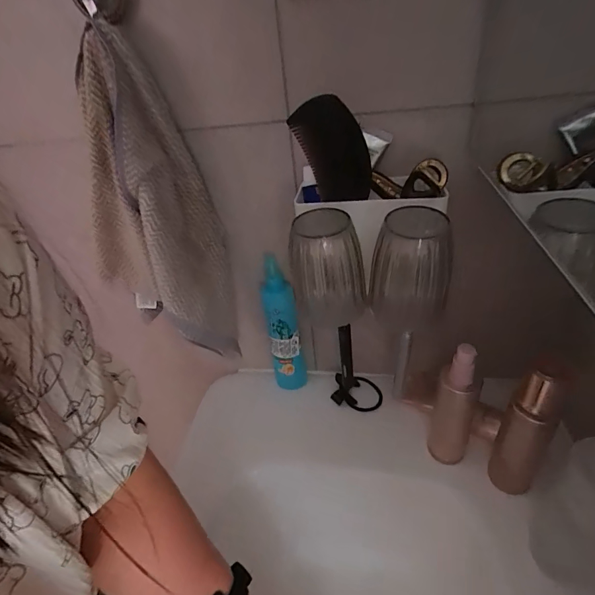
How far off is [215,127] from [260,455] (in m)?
0.39

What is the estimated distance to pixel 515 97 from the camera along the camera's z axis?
0.33 metres

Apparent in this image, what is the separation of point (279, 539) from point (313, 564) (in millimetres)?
45

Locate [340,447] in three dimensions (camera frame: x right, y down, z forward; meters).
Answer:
(0.054, 0.191, 0.477)

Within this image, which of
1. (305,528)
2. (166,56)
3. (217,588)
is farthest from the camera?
(305,528)

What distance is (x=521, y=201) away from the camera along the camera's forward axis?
337 millimetres

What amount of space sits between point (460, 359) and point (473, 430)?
0.505ft

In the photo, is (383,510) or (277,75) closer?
(277,75)

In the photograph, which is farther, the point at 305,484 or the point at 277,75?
the point at 305,484

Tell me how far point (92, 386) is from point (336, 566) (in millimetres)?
351

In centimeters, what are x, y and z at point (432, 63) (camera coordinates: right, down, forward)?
(9.7, -16.8, 26.9)

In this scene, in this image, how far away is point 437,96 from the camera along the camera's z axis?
1.177 ft

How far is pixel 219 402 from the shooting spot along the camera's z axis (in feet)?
1.77

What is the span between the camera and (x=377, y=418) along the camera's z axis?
0.50 meters

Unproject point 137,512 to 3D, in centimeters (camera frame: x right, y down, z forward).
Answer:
(-12.2, 16.4, 28.5)

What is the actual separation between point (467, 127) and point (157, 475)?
42.7cm

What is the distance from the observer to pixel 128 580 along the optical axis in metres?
0.27

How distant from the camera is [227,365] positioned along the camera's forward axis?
1.925 ft

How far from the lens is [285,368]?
1.739 feet

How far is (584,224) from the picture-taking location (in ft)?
0.91

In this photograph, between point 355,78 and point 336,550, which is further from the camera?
point 336,550

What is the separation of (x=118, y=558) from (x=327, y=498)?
247mm

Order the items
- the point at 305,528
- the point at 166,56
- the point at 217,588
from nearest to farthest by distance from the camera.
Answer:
the point at 217,588 < the point at 166,56 < the point at 305,528
